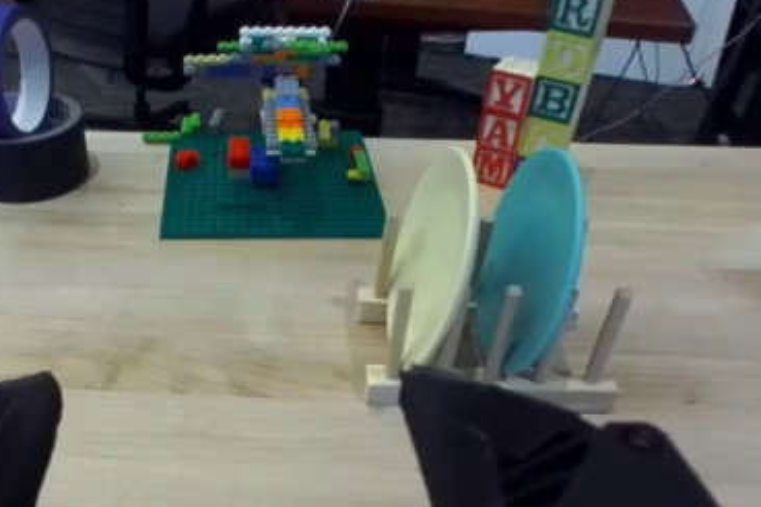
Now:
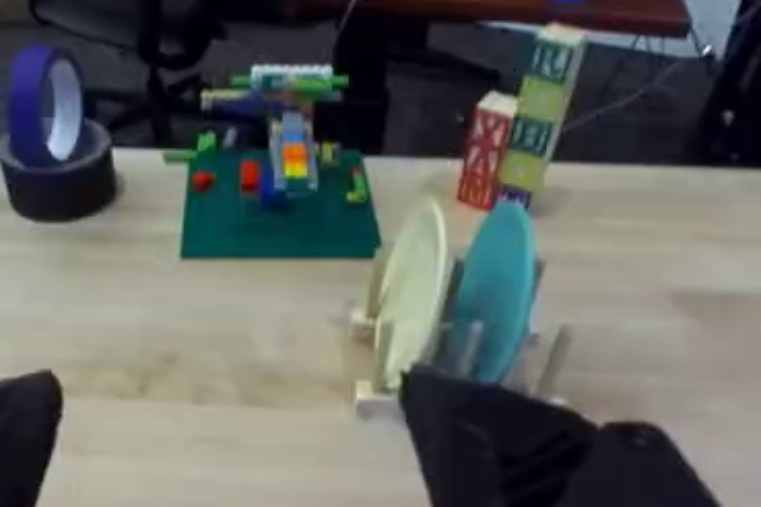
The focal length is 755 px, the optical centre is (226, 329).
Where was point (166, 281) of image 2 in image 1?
[142, 263]
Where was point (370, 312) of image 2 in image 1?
[380, 290]
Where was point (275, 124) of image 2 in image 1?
[267, 91]
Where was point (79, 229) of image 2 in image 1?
[46, 211]
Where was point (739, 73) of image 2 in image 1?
[733, 95]
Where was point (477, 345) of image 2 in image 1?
[514, 316]
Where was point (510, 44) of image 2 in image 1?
hidden
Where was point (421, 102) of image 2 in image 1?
[413, 128]
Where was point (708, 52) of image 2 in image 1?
[697, 80]
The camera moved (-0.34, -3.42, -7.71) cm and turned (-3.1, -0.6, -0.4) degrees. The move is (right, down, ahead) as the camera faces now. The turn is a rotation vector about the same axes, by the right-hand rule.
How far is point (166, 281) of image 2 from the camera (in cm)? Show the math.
Match in image 1: (142, 263)
Lens distortion: small
Corrected for the turn = (142, 263) rotated by (3.1, 0.6, 0.4) degrees = (150, 221)
Shift in y = 221 − 281 = -60 px
Pixels from centre = 221 − 329 = -108 px
Depth = (focal length × move down − pixels from centre × move ahead) / shift = (755 × (-3.42) − (-108) × (-7.71)) / (-60) = (-2582.1 − 832.68) / (-60) = -3414.78 / (-60) = 56.9 cm
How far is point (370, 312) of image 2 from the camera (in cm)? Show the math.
Match in image 1: (380, 290)
Lens distortion: small
Corrected for the turn = (380, 290) rotated by (3.1, 0.6, 0.4) degrees = (389, 250)
Shift in y = 250 − 312 = -62 px
Pixels from centre = 250 − 329 = -79 px
Depth = (focal length × move down − pixels from centre × move ahead) / shift = (755 × (-3.42) − (-79) × (-7.71)) / (-62) = (-2582.1 − 609.09) / (-62) = -3191.19 / (-62) = 51.5 cm
